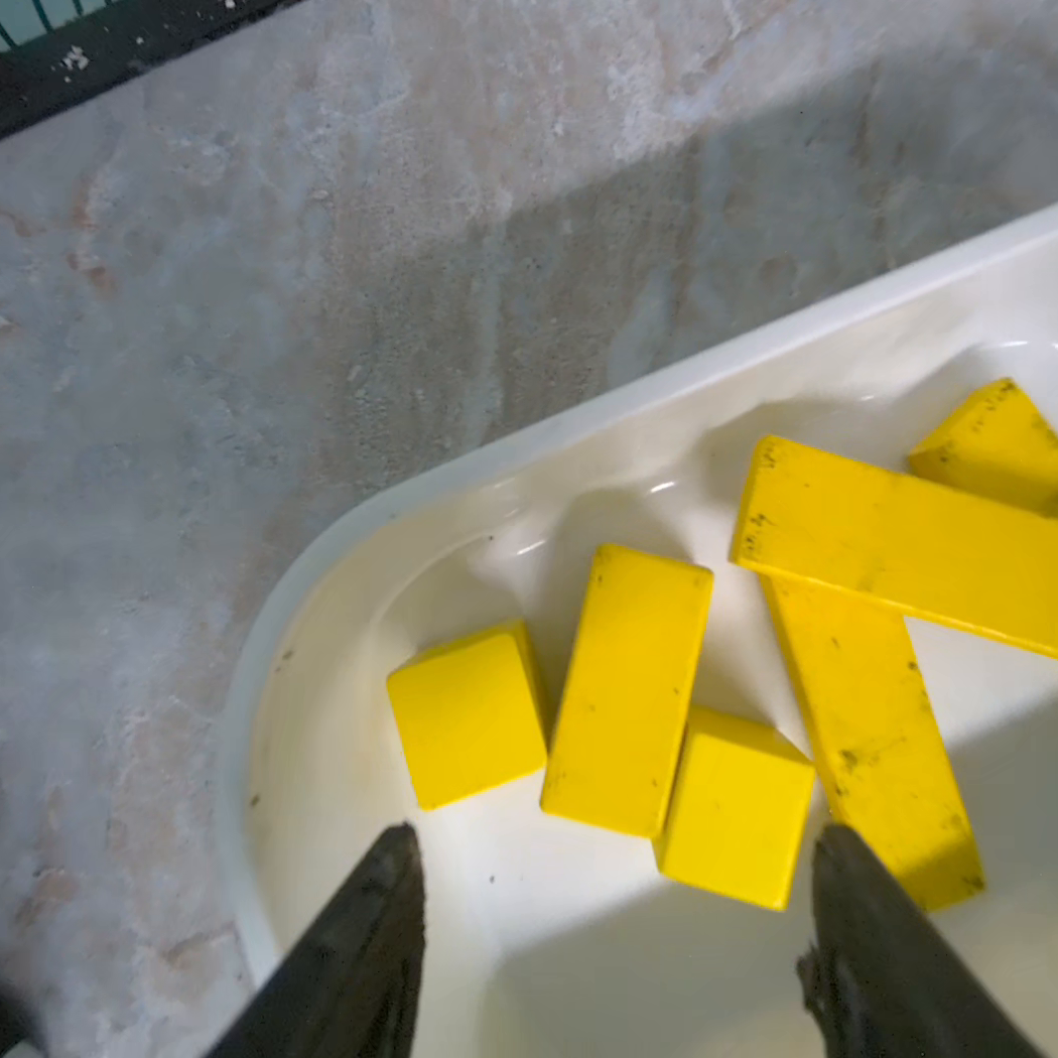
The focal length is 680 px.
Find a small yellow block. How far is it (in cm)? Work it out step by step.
Pixel: (644, 611)
Edge pixels: (568, 678), (687, 704)
Size in the image = √((687 - 568)² + (704 - 678)²) = 122 px
Physical size ≈ 2.8 cm
Distance from the camera = focal length · physical size / size in the image = 680 · 2.8 / 122 = 15.6 cm
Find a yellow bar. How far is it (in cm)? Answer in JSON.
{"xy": [973, 564], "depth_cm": 15.8}
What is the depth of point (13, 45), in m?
0.213
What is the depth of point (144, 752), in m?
0.182
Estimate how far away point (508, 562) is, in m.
0.180
